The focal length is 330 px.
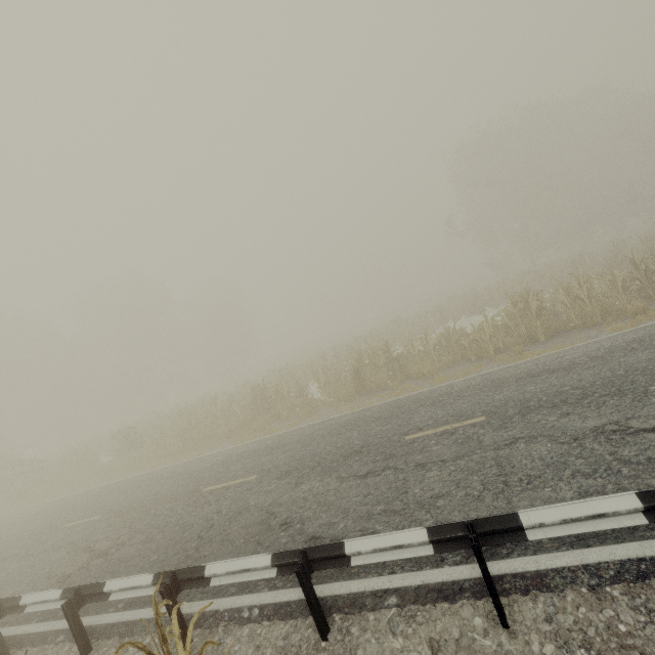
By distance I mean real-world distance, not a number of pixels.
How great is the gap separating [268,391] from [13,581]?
32.9 feet

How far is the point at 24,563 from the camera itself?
29.4 feet

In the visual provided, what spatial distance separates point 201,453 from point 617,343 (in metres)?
15.0

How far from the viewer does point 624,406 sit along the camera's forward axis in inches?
217

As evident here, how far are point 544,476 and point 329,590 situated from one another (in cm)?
337

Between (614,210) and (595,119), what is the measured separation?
9.40 metres

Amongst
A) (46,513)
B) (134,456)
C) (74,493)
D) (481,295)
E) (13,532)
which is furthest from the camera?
(481,295)

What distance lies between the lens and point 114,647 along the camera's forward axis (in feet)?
16.1

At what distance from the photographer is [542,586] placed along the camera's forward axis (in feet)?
11.1

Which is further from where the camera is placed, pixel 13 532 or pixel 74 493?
pixel 74 493

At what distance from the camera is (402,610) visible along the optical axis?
374 centimetres

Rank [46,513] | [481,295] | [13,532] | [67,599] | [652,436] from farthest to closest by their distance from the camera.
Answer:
[481,295]
[46,513]
[13,532]
[67,599]
[652,436]

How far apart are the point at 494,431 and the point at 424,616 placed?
12.1ft

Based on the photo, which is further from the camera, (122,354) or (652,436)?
(122,354)

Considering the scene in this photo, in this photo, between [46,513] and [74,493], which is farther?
[74,493]

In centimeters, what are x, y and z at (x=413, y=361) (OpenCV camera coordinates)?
(378, 150, 1430)

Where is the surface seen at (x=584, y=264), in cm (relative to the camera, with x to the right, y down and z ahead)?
(1660, -406, 2112)

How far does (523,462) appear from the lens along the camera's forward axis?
514 cm
